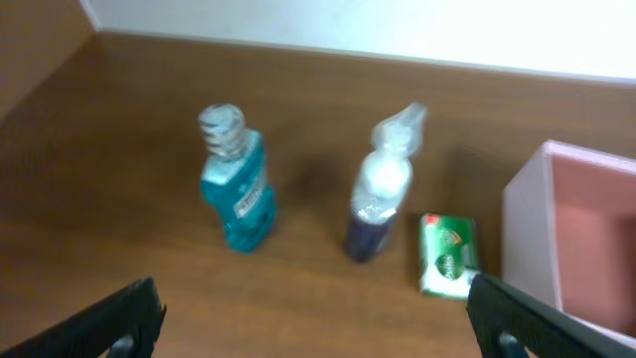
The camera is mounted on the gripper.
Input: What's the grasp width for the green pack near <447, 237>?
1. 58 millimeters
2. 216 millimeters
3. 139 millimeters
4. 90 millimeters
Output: 1.
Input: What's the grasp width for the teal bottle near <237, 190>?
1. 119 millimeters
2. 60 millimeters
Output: 2.
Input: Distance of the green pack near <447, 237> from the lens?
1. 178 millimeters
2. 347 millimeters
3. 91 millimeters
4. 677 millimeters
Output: 2.
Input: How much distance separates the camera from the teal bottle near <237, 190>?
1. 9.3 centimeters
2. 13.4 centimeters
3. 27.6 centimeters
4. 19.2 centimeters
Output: 3.
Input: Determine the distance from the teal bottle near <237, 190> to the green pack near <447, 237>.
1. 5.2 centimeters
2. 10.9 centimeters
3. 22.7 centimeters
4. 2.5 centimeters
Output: 3.
